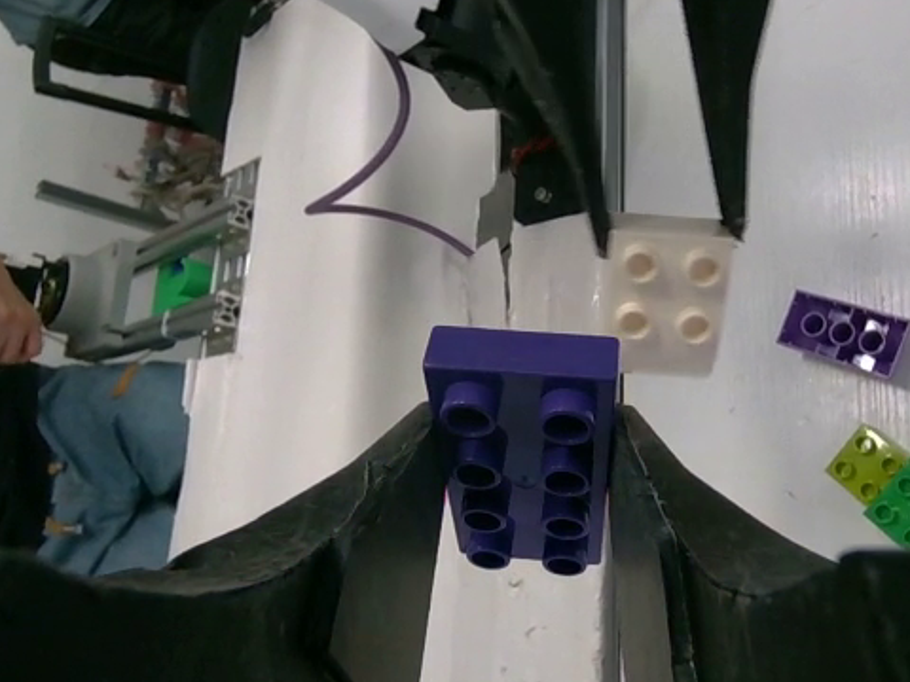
Can you estimate how wide the purple lego near (861,340) actually is? [cm] No need to be exact.
3 cm
What's the physical length of the purple lego near (861,340)? [cm] No need to be exact.
6 cm
What's the camera depth reading for the purple lego near (861,340)? [cm] No need to be exact.
38 cm
